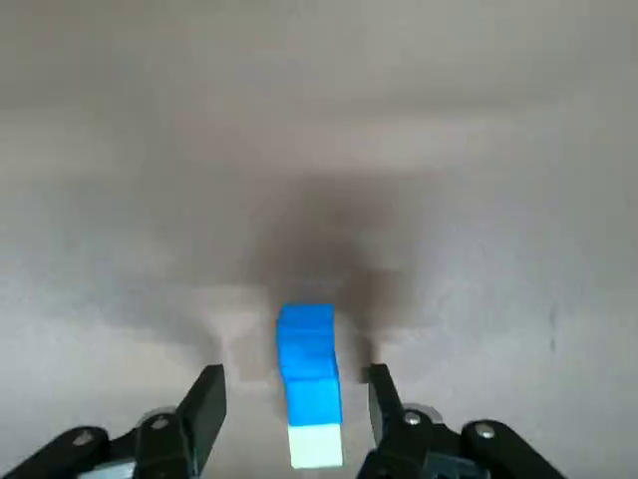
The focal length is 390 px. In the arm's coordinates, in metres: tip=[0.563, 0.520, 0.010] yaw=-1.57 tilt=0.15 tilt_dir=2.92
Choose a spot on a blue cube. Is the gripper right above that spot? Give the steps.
Blue cube: pixel (308, 365)
Spot straight below the gripper: (299, 376)
Offset right in the picture: about 0.006 m
Offset up in the picture: about 0.020 m
Picture right, in the arm's axes = (cos(yaw), sin(yaw)) = (cos(-1.57), sin(-1.57)) = (0.001, -1.000)
Picture up, in the arm's axes = (-sin(yaw), cos(yaw)) = (1.000, 0.001)
Move = offset right * picture right + offset up * picture up = 0.006 * (0.001, -1.000) + 0.020 * (1.000, 0.001) = (0.020, -0.006) m
New position = tip + move = (0.563, 0.520) + (0.020, -0.006) = (0.583, 0.514) m
Distance to move = sqrt(0.020^2 + (-0.006)^2) = 0.021 m
Lined up (within 0.02 m)? 0.021 >= 0.02, so no
